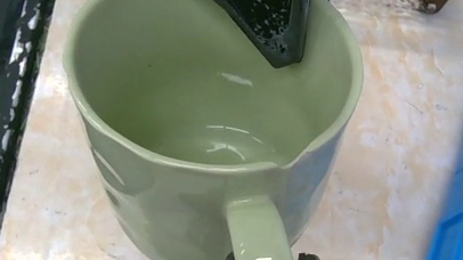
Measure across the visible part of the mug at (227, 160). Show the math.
True span ≈ 6.9 cm
Edges: (85, 125), (324, 184)
Apparent span = sqrt((324 - 85)^2 + (184 - 125)^2) = 246 px
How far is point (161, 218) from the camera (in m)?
0.145
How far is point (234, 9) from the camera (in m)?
0.157
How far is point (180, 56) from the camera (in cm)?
18.3
